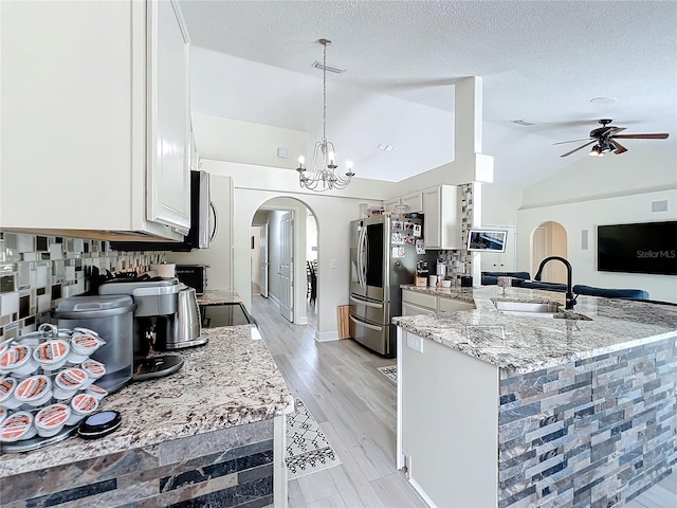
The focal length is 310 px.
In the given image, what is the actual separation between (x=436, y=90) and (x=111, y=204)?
155 inches

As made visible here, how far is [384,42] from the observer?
2.74 metres

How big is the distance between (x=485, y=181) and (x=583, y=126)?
9.76 feet

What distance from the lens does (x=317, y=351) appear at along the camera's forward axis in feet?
13.4

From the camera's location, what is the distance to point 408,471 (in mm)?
1783

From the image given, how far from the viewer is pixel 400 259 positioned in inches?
151

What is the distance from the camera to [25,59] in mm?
689

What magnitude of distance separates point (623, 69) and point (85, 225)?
455cm

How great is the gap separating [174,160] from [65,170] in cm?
33

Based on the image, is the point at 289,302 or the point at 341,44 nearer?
the point at 341,44

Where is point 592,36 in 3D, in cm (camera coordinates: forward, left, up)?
(257, -213, 182)

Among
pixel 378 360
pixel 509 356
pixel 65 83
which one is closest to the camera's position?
pixel 65 83

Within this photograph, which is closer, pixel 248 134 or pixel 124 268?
pixel 124 268

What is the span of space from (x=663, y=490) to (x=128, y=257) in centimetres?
347

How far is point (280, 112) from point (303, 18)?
1.95 meters

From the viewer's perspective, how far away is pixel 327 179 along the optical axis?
10.8 ft

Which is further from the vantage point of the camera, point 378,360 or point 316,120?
point 316,120

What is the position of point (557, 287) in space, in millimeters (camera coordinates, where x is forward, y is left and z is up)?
(4012, -2874, -436)

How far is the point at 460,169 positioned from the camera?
3.50 meters

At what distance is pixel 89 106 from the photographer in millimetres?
719

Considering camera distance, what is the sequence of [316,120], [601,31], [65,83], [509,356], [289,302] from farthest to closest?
[289,302] → [316,120] → [601,31] → [509,356] → [65,83]

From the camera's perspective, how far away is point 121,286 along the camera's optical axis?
1.02m

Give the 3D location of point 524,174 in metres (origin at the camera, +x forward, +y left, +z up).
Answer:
(7.33, -4.44, 1.91)
